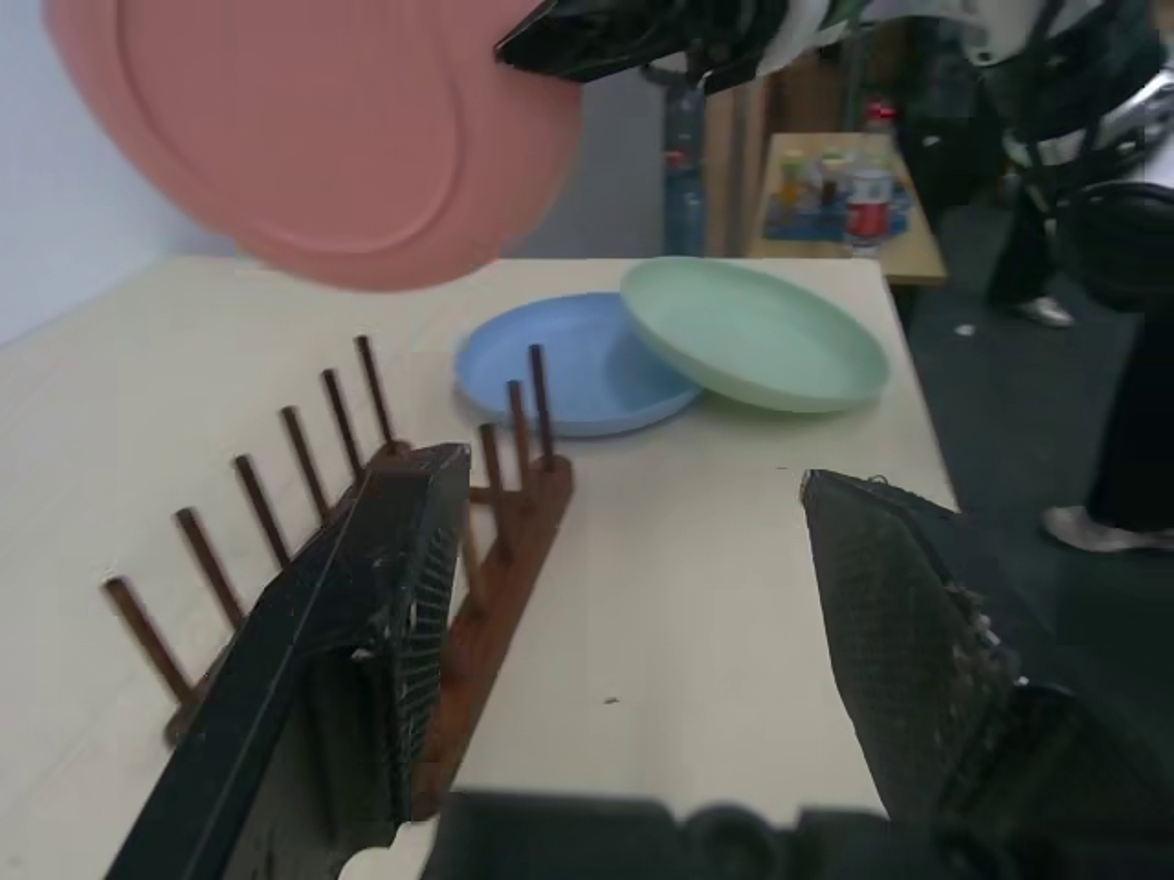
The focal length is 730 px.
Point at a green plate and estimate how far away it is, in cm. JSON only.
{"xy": [747, 334], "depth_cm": 53.0}
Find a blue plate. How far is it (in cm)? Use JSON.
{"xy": [609, 385], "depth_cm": 48.0}
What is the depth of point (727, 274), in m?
0.572
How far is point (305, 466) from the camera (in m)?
0.323
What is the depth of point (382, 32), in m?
0.212
